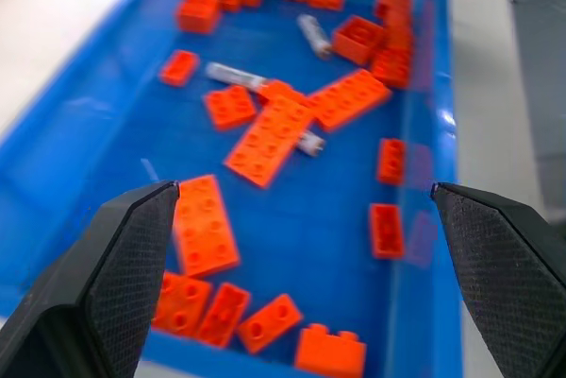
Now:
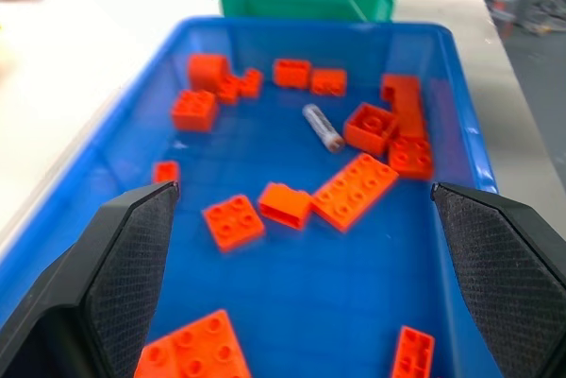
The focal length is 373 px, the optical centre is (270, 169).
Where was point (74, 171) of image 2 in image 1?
[88, 48]
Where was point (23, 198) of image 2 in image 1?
[39, 82]
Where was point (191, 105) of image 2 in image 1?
[195, 7]
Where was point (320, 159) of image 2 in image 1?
[309, 64]
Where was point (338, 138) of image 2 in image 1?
[328, 46]
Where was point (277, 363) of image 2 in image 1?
[253, 217]
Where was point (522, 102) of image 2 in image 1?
[509, 29]
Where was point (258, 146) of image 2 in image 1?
[255, 49]
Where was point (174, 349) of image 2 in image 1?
hidden
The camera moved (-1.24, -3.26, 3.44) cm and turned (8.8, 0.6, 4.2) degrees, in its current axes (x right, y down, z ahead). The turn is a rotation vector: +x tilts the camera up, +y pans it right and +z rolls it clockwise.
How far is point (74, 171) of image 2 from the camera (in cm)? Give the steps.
In image 1: (88, 48)
Lens distortion: small
With the camera's turn undone = (88, 48) rotated by (-8.8, -0.6, -4.2) degrees = (83, 121)
Parallax in y = 121 - 171 = -50 px
Pixels from centre = 121 - 169 = -48 px
Depth = (focal length × move down - pixels from centre × move ahead) / parallax = (373 × (-3.26) - (-48) × 3.44) / (-50) = (-1215.98 - (-165.12)) / (-50) = -1050.86 / (-50) = 21.0 cm
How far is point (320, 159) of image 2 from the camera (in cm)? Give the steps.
In image 1: (309, 64)
Lens distortion: small
With the camera's turn undone = (309, 64) rotated by (-8.8, -0.6, -4.2) degrees = (298, 121)
Parallax in y = 121 - 159 = -38 px
Pixels from centre = 121 - 169 = -48 px
Depth = (focal length × move down - pixels from centre × move ahead) / parallax = (373 × (-3.26) - (-48) × 3.44) / (-38) = (-1215.98 - (-165.12)) / (-38) = -1050.86 / (-38) = 27.7 cm
